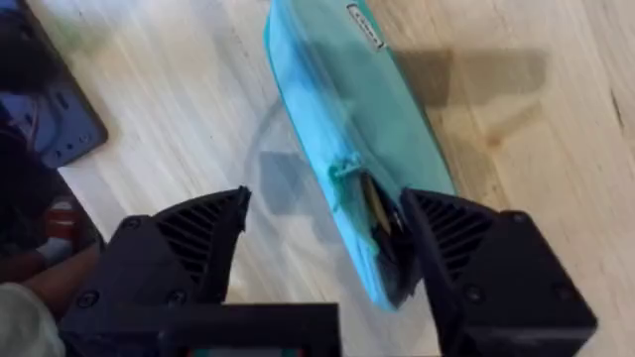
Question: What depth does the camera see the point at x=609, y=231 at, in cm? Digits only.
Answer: 28.8

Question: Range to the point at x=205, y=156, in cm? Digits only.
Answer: 32.4

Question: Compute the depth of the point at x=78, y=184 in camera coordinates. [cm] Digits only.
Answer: 35.4

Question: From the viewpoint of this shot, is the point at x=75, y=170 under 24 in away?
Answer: Yes

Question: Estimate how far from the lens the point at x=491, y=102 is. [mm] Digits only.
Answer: 275

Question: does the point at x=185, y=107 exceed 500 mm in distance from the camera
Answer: No

